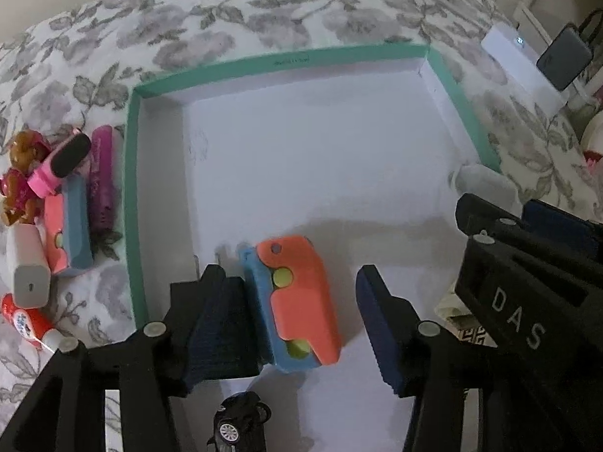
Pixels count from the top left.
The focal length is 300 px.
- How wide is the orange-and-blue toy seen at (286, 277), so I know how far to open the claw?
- 1.6in.
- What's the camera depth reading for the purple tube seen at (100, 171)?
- 7.1in.
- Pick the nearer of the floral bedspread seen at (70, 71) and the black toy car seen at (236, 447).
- The black toy car.
